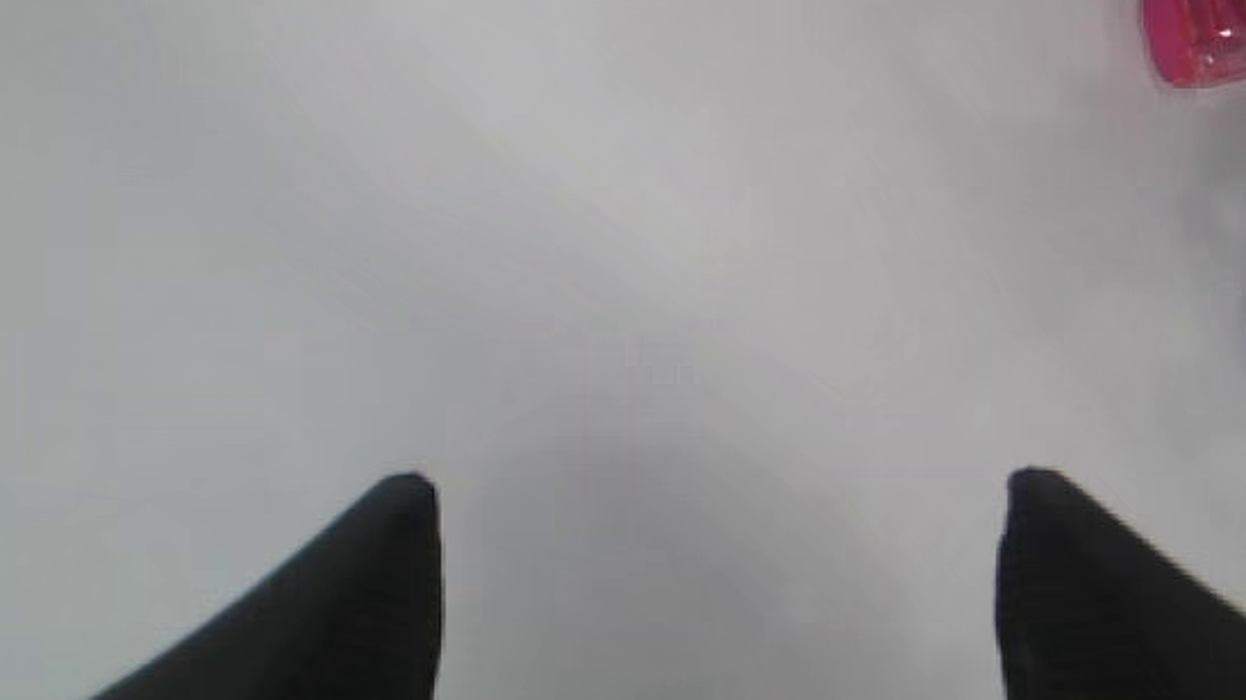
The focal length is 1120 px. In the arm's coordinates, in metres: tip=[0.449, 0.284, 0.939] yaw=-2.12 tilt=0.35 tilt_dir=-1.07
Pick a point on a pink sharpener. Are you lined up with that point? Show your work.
Pink sharpener: pixel (1224, 1)
Spot straight below the gripper: (595, 336)
Error right in the picture ≈ 0.166 m
Error up in the picture ≈ 0.090 m
Picture right, in the arm's axes = (cos(yaw), sin(yaw)) = (cos(-2.12), sin(-2.12)) = (-0.522, -0.853)
Picture up, in the arm's axes = (-sin(yaw), cos(yaw)) = (0.853, -0.522)
Move = error right × picture right + error up × picture up = 0.166 × (-0.522, -0.853) + 0.090 × (0.853, -0.522) = (-0.010, -0.189) m
Goal = tip + move = (0.449, 0.284) + (-0.010, -0.189) = (0.439, 0.095) m
Length of the move = √((-0.010)² + (-0.189)²) = 0.189 m
Lined up (within 0.02 m)? 0.189 ≥ 0.02, so no
